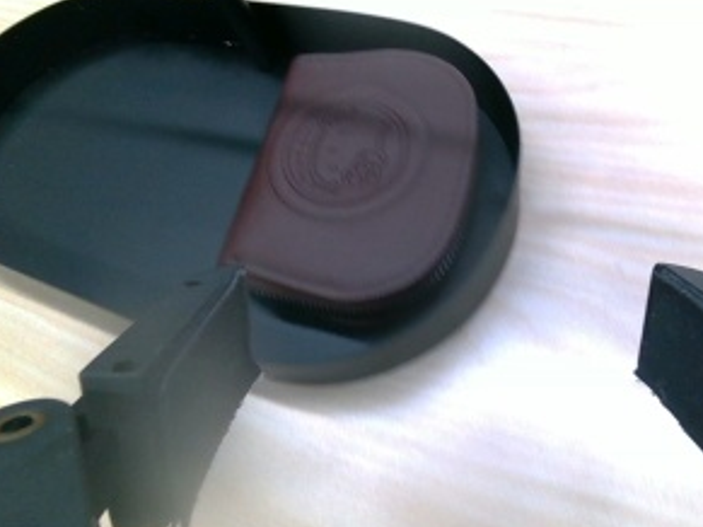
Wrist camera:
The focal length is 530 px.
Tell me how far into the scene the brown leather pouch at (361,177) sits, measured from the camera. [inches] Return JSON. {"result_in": 7.4}
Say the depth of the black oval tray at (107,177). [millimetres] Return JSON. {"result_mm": 268}
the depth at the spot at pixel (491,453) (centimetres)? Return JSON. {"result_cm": 16.6}
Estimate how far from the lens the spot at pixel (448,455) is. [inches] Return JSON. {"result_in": 6.7}
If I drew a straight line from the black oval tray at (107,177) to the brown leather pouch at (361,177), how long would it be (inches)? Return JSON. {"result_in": 5.8}
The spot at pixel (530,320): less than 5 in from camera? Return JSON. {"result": false}
